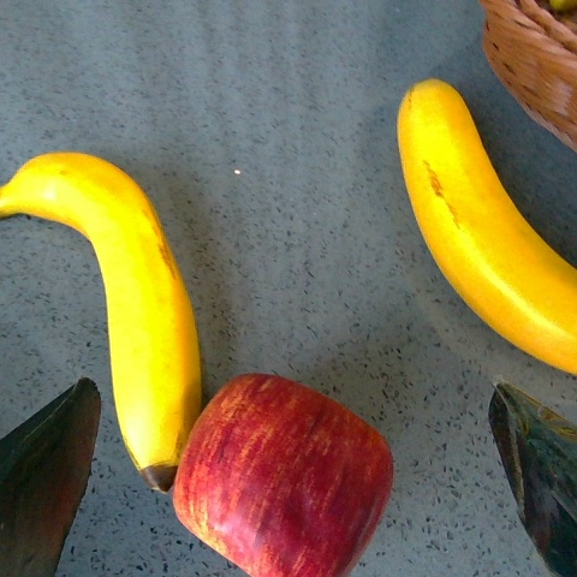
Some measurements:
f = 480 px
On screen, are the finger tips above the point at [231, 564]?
Yes.
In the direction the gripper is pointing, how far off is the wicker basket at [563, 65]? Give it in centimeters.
Estimated 16.8 cm.
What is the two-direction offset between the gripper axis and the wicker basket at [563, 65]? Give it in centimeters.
Go 13.9 cm to the right and 5.2 cm up.
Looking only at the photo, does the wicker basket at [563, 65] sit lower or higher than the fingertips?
The wicker basket at [563, 65] is higher in the photo.
